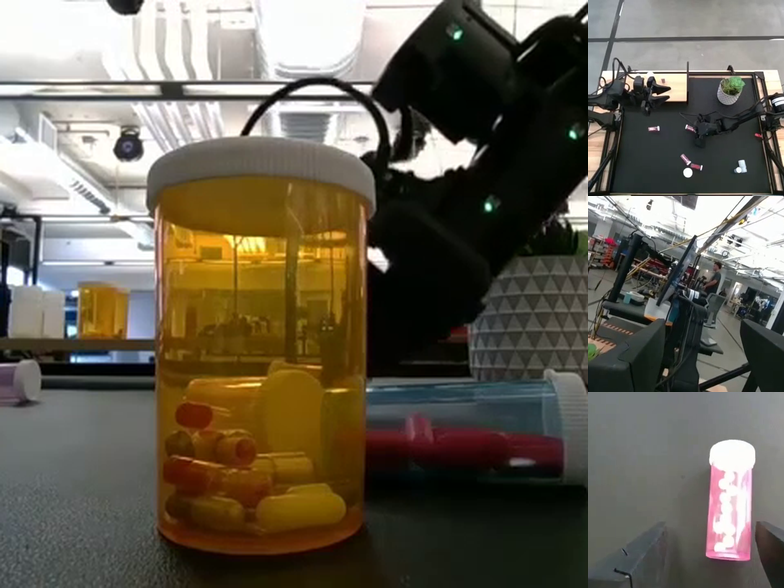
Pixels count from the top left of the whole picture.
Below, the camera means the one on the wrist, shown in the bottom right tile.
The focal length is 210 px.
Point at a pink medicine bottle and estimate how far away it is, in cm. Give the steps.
Position in the image: (729, 505)
Edges: (728, 559), (732, 439)
Apparent size = √((732 - 728)² + (559 - 439)²) = 120 px
Actual size ≈ 6.4 cm
Distance = focal length · actual size / apparent size = 210 · 6.4 / 120 = 11.2 cm
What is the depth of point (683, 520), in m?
0.124
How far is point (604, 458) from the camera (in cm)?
14.1
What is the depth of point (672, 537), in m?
0.120
